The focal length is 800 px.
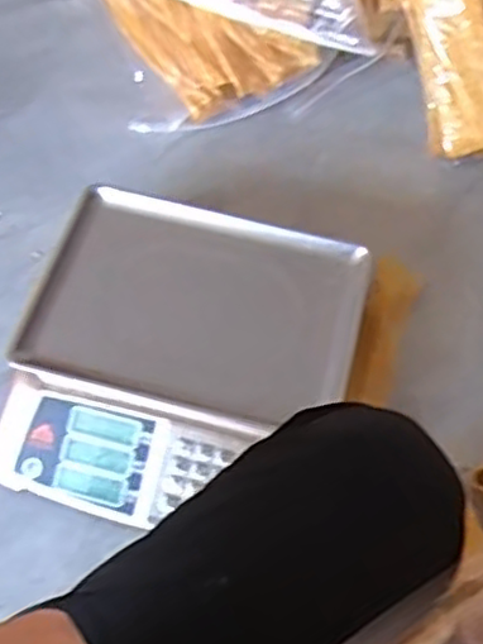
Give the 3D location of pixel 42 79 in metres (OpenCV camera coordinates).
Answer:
(-0.282, -0.345, 1.136)

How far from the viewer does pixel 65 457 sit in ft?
2.707

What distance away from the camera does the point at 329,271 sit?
861 mm

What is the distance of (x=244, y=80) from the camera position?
105.6 cm

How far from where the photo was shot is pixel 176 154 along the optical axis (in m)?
1.078

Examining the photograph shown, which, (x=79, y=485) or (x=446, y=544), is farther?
(x=79, y=485)

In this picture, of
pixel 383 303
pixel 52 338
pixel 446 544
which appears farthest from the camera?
pixel 383 303

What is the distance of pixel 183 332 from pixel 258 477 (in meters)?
0.416

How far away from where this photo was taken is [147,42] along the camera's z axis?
3.568ft

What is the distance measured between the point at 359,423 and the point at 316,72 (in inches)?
30.72

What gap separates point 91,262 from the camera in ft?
2.834

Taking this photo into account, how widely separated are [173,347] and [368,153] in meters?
0.445

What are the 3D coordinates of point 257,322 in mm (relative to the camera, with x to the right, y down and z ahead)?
(17, 0, 836)

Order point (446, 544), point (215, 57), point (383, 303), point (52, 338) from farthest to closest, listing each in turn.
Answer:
point (215, 57) > point (383, 303) > point (52, 338) > point (446, 544)

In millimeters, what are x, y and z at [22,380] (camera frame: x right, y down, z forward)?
(-225, 60, 835)

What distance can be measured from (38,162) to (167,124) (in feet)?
0.587

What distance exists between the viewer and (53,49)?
1.175 metres

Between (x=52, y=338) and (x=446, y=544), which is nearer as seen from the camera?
(x=446, y=544)

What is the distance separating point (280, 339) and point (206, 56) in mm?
447

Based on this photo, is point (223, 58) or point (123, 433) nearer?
point (123, 433)

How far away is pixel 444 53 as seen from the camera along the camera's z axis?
3.272 feet

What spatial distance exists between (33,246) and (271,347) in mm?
361

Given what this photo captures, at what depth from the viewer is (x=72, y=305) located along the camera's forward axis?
836 millimetres
